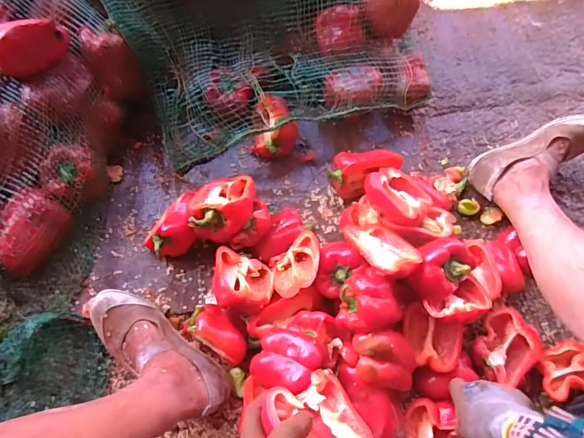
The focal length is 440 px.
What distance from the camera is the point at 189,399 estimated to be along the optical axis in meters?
0.547

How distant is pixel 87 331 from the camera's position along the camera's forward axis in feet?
2.151

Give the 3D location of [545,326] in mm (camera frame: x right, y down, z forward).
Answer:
(405, 172, 707)

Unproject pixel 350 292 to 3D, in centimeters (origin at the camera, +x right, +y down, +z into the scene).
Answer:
(7.8, 9.8, 58.6)

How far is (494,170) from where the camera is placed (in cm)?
75.9

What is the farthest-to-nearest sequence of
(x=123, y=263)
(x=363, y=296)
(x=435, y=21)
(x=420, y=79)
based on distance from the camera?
(x=435, y=21) > (x=420, y=79) > (x=123, y=263) > (x=363, y=296)

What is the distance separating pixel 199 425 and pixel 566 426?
1.497 ft

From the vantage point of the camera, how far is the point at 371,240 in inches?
25.14

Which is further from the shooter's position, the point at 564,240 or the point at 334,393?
the point at 564,240

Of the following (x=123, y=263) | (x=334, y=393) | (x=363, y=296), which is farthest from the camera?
(x=123, y=263)

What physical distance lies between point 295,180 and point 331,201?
0.076m

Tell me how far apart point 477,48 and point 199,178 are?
2.178 feet

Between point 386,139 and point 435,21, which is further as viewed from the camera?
point 435,21

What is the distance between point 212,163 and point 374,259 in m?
0.347

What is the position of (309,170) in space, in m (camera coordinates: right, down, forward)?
(0.031, -0.088, 0.792)

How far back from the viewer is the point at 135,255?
711 mm

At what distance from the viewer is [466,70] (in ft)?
3.050

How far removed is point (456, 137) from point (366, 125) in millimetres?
178

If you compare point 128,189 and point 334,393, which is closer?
point 334,393

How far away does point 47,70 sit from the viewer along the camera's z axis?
65.8 centimetres

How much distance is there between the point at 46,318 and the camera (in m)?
0.635

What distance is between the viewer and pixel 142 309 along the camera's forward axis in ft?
2.083

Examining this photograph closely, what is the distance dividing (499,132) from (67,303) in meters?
0.836
